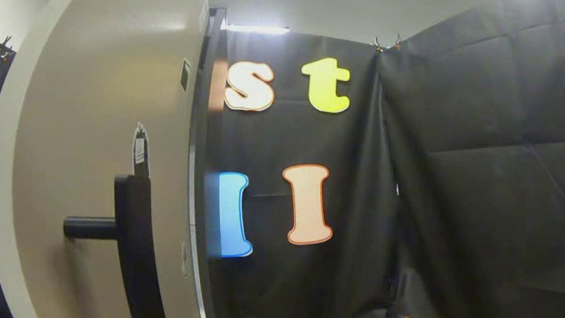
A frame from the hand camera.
> Between pixel (162, 94) and pixel (331, 225), what's the distance?
Options: 721 mm | 505 mm
721 mm
> Camera-to-pixel (331, 225) range?
Options: 509 mm | 305 mm | 850 mm | 1420 mm
850 mm
> So is pixel (378, 205) further from the camera than 1000 mm, would you say?
Options: Yes | No
No
> depth from camera for pixel (162, 94)
Options: 122 mm | 246 mm
246 mm
> Find the real distance, not the image one, between pixel (373, 154) and pixel (363, 264).
Options: 400 mm | 1301 mm | 721 mm
400 mm
> Pixel (272, 277) and pixel (494, 302): which of them is farther from the lens?
Options: pixel (272, 277) | pixel (494, 302)
pixel (272, 277)
> Depth of pixel (363, 264) from the viewer?
Options: 109 mm | 415 mm | 810 mm | 212 mm
810 mm
